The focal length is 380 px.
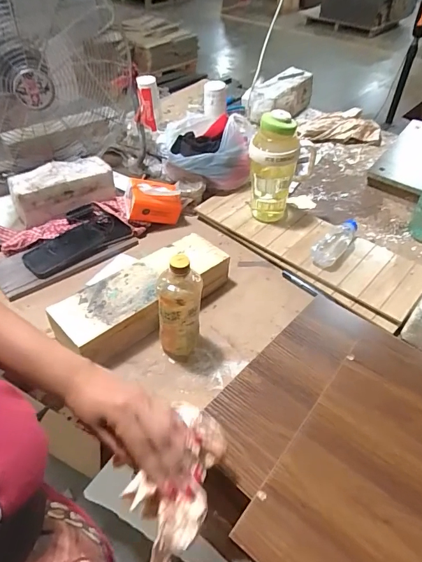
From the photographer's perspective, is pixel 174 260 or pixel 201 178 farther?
pixel 201 178

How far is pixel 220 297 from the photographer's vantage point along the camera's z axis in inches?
31.34

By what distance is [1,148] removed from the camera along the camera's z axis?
1.115 meters

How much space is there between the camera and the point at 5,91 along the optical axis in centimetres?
83.2

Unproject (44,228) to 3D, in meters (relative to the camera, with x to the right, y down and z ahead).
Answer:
(-0.391, -0.124, 0.901)

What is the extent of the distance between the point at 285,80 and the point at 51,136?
2.696 ft

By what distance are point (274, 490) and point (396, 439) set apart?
0.522 ft

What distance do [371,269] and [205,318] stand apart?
0.374 meters

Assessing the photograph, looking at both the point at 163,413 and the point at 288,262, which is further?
the point at 288,262

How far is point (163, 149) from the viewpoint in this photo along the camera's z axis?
3.870 feet

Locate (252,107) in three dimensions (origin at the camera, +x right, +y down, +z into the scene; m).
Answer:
(0.144, -0.610, 1.342)

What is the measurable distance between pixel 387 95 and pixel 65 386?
248.3 centimetres

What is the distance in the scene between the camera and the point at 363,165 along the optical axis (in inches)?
46.09

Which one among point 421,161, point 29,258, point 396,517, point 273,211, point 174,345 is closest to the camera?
point 396,517

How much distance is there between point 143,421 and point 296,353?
0.253 m

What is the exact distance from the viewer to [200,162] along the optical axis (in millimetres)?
964

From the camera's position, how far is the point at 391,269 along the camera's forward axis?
2.671 ft

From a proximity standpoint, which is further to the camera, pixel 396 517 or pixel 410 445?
pixel 410 445

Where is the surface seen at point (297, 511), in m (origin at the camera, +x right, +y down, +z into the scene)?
(0.086, 0.229, 0.379)

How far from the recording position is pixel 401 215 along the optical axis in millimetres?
1009

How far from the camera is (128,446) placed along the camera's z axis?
1.184 feet

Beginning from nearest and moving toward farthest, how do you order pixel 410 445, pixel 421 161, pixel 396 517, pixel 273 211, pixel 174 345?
pixel 396 517 < pixel 410 445 < pixel 174 345 < pixel 273 211 < pixel 421 161

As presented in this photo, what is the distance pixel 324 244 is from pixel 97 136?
2.747 ft
